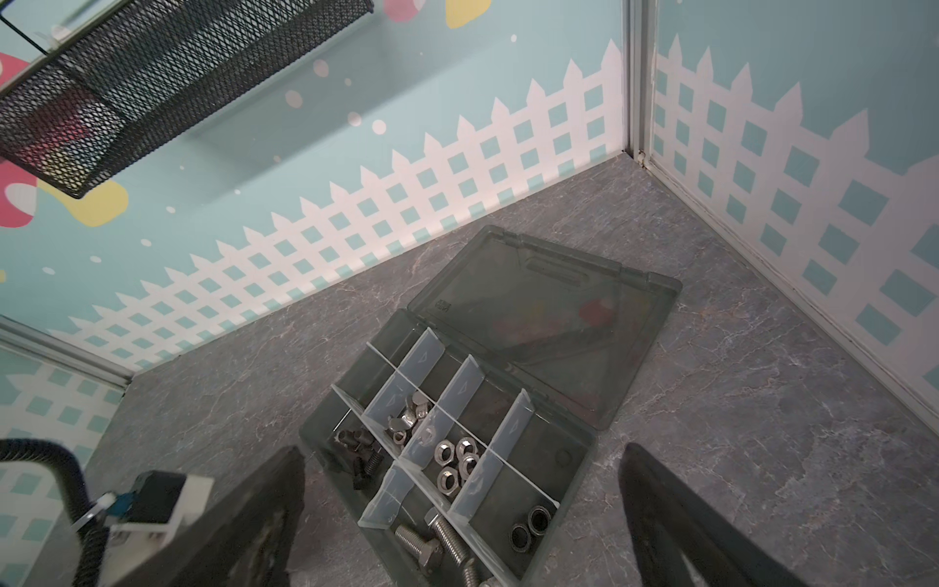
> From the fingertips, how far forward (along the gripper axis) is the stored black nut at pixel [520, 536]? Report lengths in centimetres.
11.0
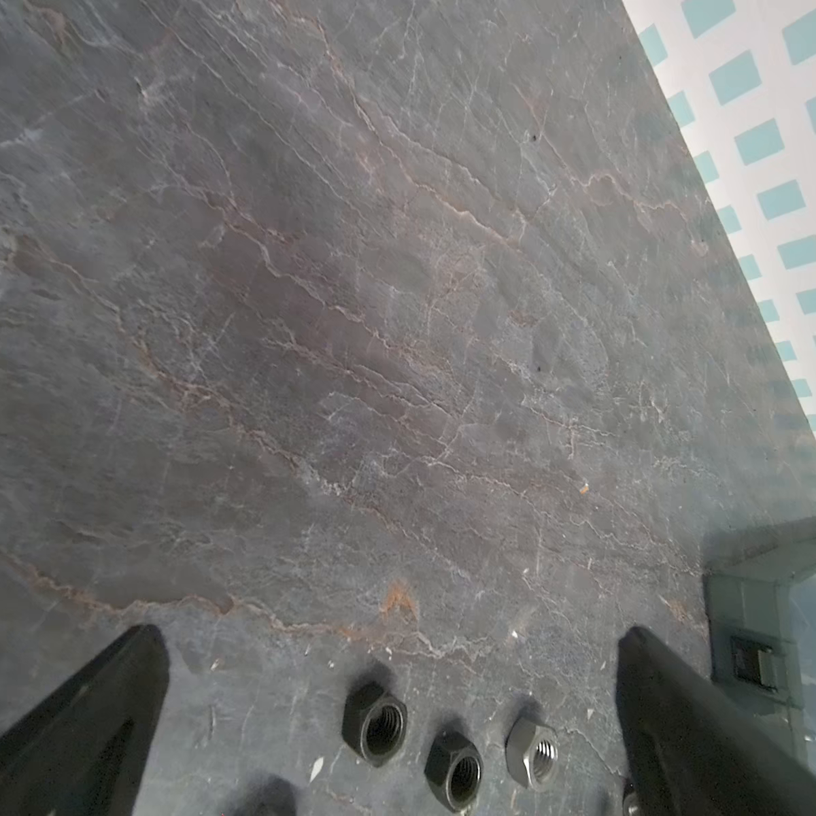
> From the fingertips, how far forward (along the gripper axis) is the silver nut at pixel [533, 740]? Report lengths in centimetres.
5.7
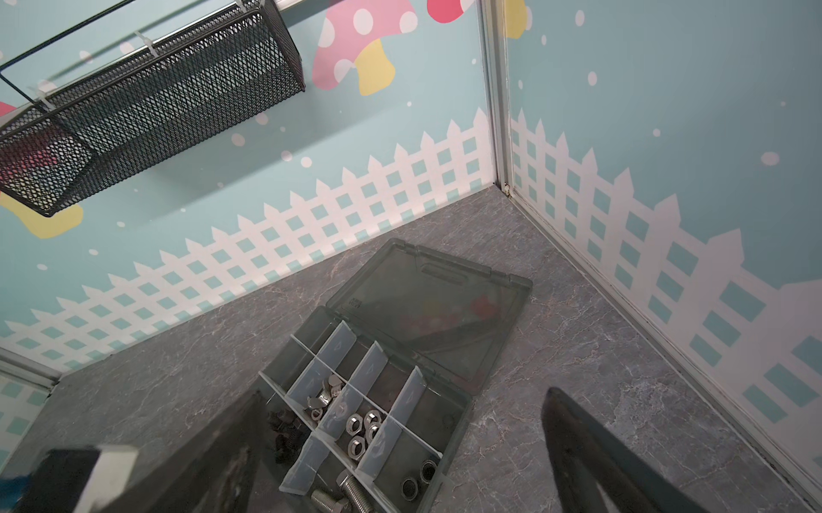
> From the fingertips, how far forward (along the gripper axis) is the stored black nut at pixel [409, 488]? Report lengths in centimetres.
11.6
